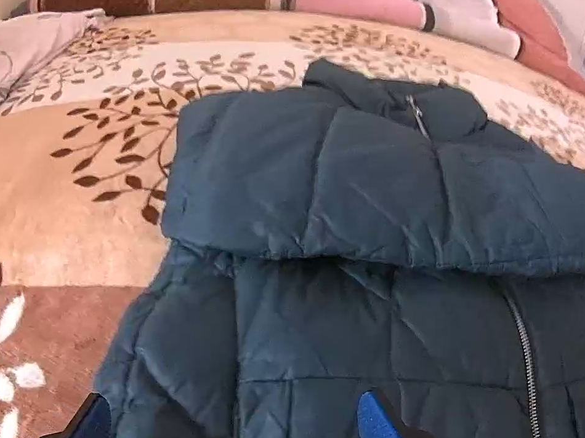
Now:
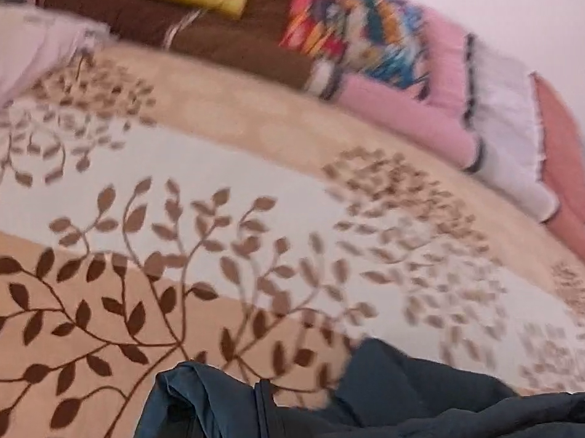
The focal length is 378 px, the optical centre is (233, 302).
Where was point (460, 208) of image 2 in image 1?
[416, 46]
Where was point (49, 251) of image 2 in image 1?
[106, 98]
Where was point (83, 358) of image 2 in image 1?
[139, 123]
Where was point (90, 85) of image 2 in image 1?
[105, 40]
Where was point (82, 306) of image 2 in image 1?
[134, 108]
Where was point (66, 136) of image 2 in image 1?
[99, 62]
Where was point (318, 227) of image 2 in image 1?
[290, 58]
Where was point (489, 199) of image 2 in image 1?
[449, 44]
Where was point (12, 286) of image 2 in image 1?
[85, 115]
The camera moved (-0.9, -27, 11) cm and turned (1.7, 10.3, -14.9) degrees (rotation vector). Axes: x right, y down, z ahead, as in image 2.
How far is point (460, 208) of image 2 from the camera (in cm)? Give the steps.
Same point in image 1: (416, 46)
Lens distortion: too large to triangulate
Depth: about 61.6 cm
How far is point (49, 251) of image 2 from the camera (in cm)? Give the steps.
Same point in image 1: (106, 98)
Lens distortion: too large to triangulate
Depth: about 31.5 cm
